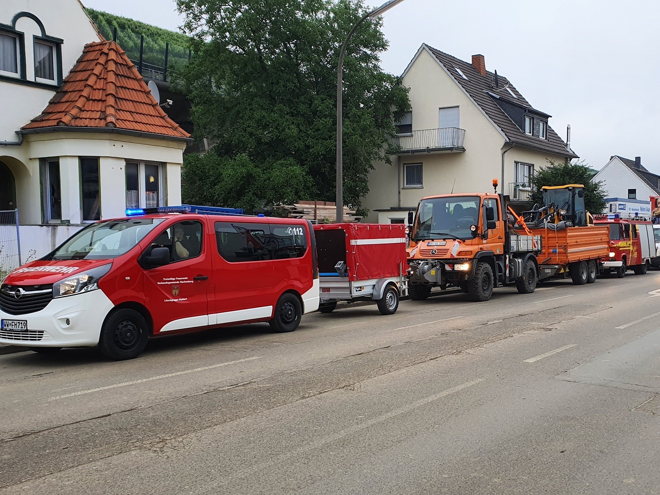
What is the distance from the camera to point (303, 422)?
5609 millimetres

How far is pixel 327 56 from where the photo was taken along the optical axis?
108 feet

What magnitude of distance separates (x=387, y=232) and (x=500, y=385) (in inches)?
293

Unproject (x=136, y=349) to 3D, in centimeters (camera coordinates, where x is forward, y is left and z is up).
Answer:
(863, 265, -139)

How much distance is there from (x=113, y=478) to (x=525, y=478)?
2830 millimetres

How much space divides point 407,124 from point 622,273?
15.6 metres

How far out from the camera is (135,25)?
45031 mm

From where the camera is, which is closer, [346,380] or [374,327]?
[346,380]

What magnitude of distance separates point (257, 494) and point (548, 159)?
4001 centimetres

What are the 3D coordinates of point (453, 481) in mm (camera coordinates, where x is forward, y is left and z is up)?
(4293, -835, -1591)

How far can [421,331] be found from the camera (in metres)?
11.2

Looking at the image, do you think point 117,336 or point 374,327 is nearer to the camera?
point 117,336

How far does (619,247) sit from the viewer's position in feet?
88.1

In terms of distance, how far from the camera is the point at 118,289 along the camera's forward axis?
837cm

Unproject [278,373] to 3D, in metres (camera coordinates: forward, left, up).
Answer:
(7.68, 0.62, -1.53)

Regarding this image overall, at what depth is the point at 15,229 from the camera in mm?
15805

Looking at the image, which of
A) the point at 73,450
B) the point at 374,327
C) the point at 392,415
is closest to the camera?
the point at 73,450

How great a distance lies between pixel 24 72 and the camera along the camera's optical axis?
17.1 m

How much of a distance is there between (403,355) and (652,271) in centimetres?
2899

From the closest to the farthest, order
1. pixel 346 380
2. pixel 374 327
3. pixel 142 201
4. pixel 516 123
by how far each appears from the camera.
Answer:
pixel 346 380
pixel 374 327
pixel 142 201
pixel 516 123

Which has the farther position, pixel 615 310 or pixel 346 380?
pixel 615 310

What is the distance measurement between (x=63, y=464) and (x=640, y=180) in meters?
70.4

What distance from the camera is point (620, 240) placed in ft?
88.9
